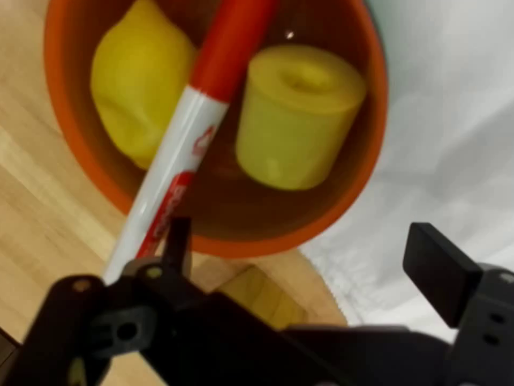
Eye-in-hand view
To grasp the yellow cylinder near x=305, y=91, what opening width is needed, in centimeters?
About 3.7 cm
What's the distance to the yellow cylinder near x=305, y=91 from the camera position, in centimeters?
About 12.7 cm
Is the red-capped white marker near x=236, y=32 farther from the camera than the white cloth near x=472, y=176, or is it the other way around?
The white cloth
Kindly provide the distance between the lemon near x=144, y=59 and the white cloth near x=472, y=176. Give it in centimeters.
About 14.8 cm
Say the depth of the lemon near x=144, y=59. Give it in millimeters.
About 133 mm
